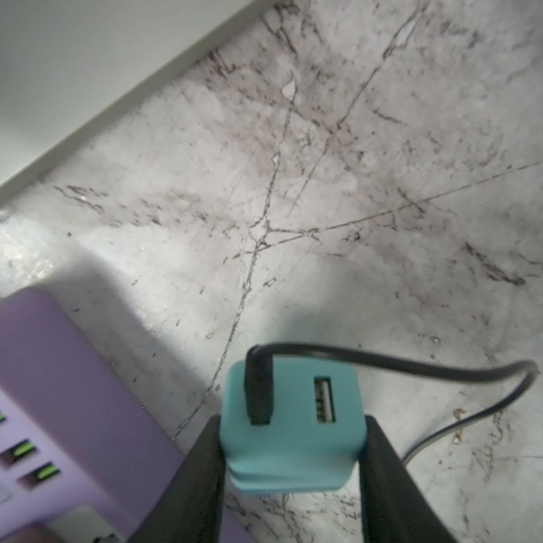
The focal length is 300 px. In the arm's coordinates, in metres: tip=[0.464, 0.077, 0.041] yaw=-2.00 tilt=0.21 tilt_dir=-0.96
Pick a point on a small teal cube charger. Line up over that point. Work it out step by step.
Small teal cube charger: at (292, 423)
Spot straight below the gripper: (295, 437)
Offset right in the picture: about -0.002 m
Offset up in the picture: about 0.013 m
Picture right, in the arm's axes = (cos(yaw), sin(yaw)) = (cos(-2.00), sin(-2.00)) = (-0.416, -0.909)
Picture up, in the arm's axes = (-sin(yaw), cos(yaw)) = (0.909, -0.416)
Move = offset right * picture right + offset up * picture up = -0.002 * (-0.416, -0.909) + 0.013 * (0.909, -0.416) = (0.013, -0.004) m
New position = tip + move = (0.464, 0.077) + (0.013, -0.004) = (0.477, 0.073) m
Length of the move = sqrt(0.013^2 + (-0.004)^2) = 0.014 m
Already lined up (within 0.02 m)? 0.014 < 0.02, so yes
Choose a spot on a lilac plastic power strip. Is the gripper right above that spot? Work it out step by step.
Lilac plastic power strip: at (10, 399)
Spot straight below the gripper: (295, 437)
Offset right in the picture: about -0.076 m
Offset up in the picture: about 0.021 m
Picture right, in the arm's axes = (cos(yaw), sin(yaw)) = (cos(-2.00), sin(-2.00)) = (-0.416, -0.909)
Picture up, in the arm's axes = (-sin(yaw), cos(yaw)) = (0.909, -0.416)
Move = offset right * picture right + offset up * picture up = -0.076 * (-0.416, -0.909) + 0.021 * (0.909, -0.416) = (0.051, 0.060) m
New position = tip + move = (0.464, 0.077) + (0.051, 0.060) = (0.515, 0.137) m
Length of the move = sqrt(0.051^2 + 0.060^2) = 0.079 m
Lined up (within 0.02 m)? 0.079 >= 0.02, so no
